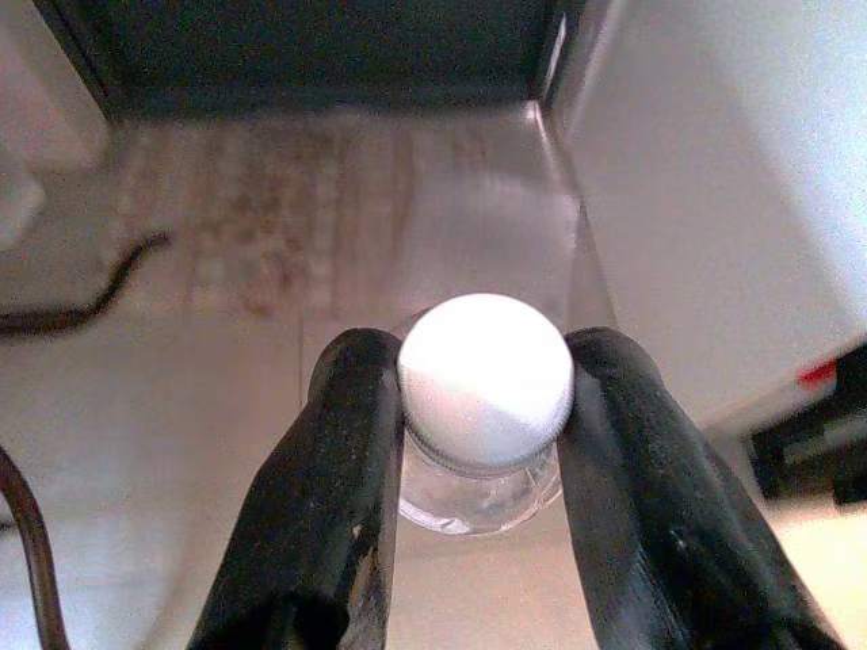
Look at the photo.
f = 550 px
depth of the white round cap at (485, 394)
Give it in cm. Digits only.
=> 8.2
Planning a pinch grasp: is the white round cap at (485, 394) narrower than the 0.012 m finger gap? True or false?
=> False.
